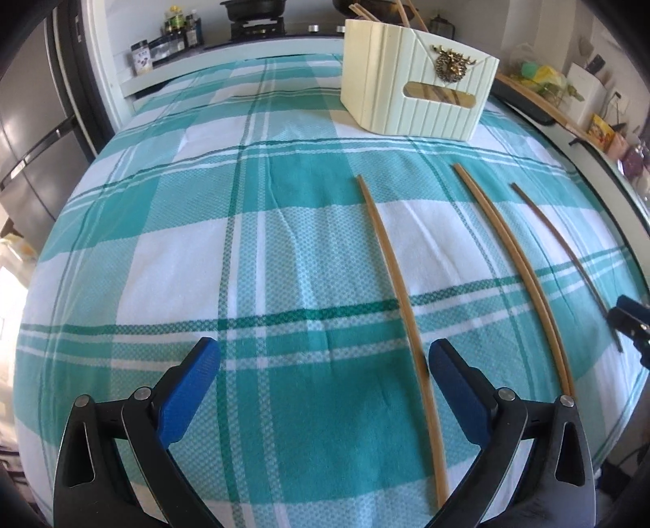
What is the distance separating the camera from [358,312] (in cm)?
13.2

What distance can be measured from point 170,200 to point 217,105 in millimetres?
214

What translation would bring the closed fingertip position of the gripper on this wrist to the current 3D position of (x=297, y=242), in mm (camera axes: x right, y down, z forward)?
(-16, -51, 23)

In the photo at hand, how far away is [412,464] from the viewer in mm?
87

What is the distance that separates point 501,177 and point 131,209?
379 mm

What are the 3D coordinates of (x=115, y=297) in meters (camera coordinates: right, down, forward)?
(-0.144, 0.020, 0.129)

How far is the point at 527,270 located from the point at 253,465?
0.710 ft

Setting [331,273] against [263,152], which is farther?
[263,152]

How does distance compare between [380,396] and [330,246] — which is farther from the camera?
[330,246]

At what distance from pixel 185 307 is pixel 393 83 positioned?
25.4cm

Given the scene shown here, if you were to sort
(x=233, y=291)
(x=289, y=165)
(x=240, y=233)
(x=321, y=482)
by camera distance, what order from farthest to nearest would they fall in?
1. (x=289, y=165)
2. (x=240, y=233)
3. (x=233, y=291)
4. (x=321, y=482)

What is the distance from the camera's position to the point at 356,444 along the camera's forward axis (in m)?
0.094

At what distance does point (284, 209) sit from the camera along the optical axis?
170mm

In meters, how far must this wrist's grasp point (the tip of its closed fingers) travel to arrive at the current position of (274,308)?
0.029

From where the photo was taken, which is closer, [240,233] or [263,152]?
[240,233]

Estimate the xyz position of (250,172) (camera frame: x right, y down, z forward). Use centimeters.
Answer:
(-6.1, -8.1, 19.4)

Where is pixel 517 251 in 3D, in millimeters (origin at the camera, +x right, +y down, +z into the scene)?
(155, -14, 155)

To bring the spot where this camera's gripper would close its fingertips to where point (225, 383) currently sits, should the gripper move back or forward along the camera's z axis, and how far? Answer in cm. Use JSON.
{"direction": "back", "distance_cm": 2.2}

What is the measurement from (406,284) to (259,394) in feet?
0.327

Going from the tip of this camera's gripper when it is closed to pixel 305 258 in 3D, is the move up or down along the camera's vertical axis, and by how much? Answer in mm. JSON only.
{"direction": "up", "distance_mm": 41}

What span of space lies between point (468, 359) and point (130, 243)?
0.244m

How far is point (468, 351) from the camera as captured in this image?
0.389ft

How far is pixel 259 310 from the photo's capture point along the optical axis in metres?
0.130

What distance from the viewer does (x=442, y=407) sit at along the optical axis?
0.102 m

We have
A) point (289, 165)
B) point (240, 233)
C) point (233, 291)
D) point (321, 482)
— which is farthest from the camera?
point (289, 165)

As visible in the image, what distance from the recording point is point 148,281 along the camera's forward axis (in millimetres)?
137

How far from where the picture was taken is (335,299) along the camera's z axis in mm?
135
